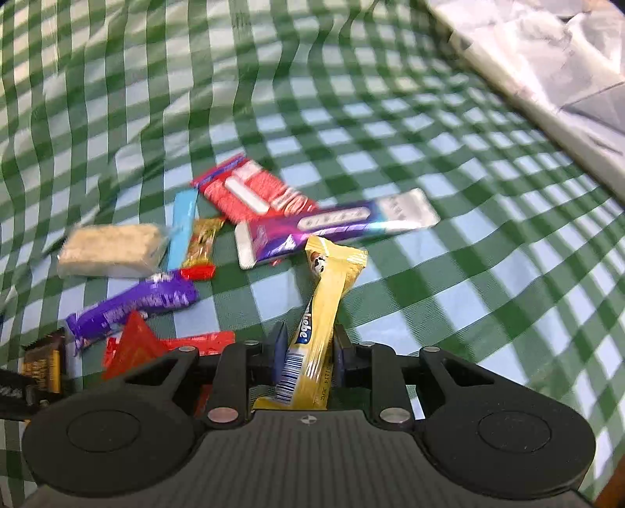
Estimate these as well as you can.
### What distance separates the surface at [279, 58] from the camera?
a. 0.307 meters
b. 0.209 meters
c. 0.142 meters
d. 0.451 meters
a.

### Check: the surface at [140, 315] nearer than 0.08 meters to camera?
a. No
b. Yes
a.

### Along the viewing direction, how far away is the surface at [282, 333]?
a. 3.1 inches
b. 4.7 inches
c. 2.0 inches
b.

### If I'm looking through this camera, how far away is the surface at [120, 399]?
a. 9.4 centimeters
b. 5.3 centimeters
b.

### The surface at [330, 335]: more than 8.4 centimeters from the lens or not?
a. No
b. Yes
b.

